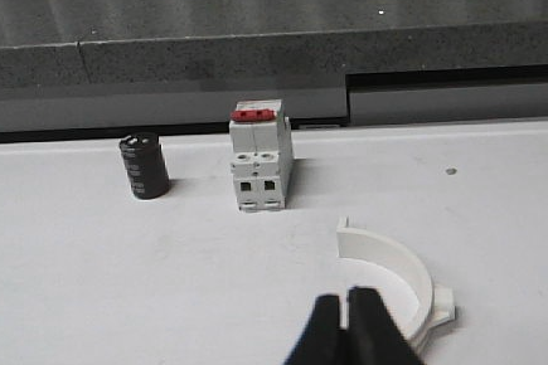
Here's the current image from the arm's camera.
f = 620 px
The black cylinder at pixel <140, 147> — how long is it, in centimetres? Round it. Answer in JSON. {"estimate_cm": 5}
